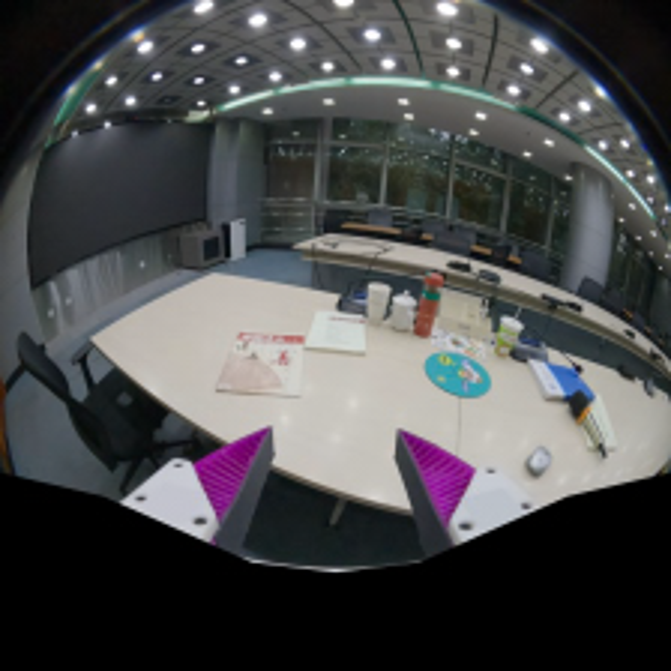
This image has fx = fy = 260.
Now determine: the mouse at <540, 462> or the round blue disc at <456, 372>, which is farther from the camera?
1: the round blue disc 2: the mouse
1
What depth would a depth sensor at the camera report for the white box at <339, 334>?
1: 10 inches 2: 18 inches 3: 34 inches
3
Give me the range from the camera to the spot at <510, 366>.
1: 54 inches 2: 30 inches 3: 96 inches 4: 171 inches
2
